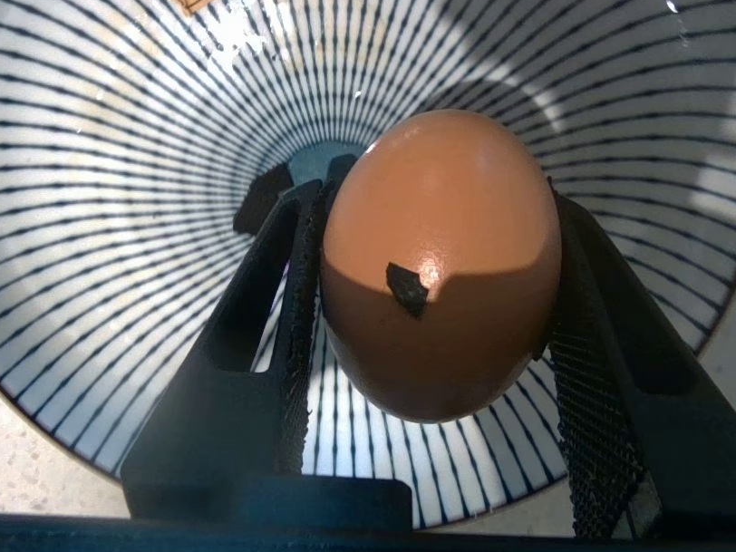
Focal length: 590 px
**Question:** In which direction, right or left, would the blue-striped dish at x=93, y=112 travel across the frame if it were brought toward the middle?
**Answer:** right

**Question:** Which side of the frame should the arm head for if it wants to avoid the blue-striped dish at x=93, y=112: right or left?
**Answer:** right

